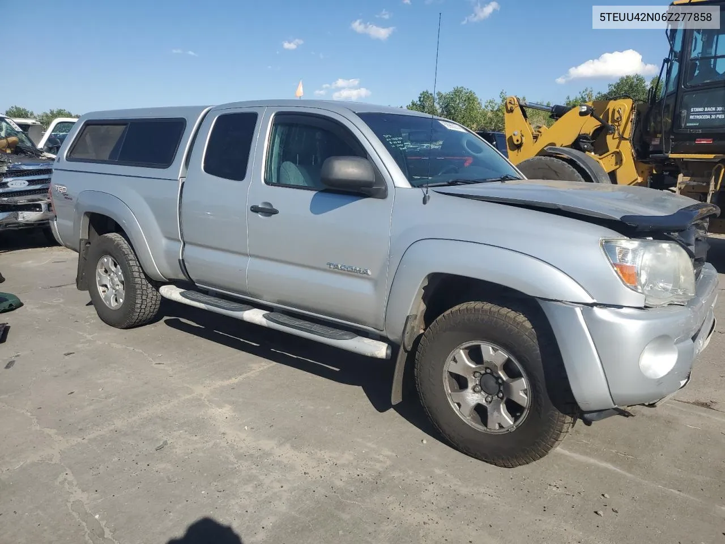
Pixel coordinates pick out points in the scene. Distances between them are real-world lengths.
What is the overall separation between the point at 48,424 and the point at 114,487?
0.96 metres

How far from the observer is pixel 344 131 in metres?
3.79

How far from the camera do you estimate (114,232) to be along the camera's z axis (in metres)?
5.41

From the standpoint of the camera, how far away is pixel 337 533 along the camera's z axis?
263 cm

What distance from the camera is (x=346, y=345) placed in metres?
3.56

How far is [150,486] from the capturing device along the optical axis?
2.96 meters

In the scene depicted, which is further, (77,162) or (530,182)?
(77,162)

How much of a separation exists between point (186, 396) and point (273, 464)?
1133 mm

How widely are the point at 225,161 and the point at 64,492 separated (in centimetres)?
252

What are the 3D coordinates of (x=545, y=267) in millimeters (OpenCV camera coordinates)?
(898, -24, 2785)

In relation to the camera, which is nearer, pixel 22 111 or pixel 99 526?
pixel 99 526

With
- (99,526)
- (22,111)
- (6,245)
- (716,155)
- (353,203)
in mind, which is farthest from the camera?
(22,111)

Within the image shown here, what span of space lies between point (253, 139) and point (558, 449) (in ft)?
9.70

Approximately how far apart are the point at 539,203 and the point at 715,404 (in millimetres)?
2224

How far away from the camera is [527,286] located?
2.82 metres

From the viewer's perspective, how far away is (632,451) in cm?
332

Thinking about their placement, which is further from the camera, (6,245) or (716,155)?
(6,245)

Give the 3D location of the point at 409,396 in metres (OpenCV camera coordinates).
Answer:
(0.34, 0.90, 4.09)

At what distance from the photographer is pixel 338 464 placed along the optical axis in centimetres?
319

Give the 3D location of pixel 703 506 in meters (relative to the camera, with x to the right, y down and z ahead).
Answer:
(1.68, 1.16, 2.80)

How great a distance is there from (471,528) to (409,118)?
2806 mm

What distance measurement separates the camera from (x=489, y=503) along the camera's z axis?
285cm

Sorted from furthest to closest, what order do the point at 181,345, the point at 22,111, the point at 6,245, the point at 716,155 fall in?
the point at 22,111
the point at 6,245
the point at 716,155
the point at 181,345
